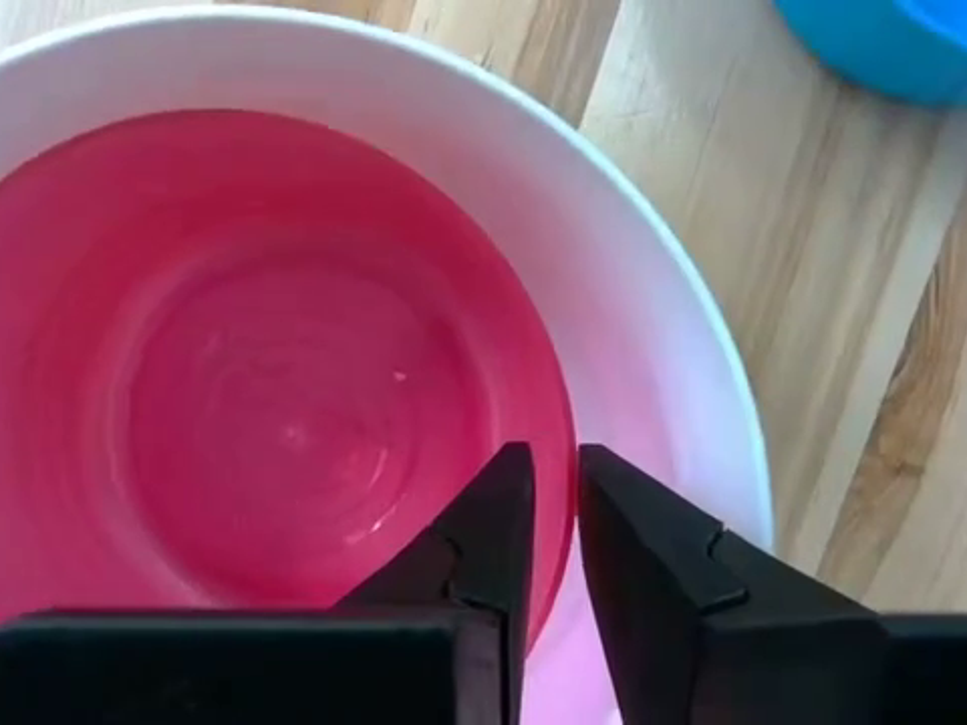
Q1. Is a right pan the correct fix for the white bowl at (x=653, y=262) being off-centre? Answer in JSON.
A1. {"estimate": "yes"}

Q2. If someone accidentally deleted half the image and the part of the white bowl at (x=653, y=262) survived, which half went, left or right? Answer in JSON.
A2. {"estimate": "left"}

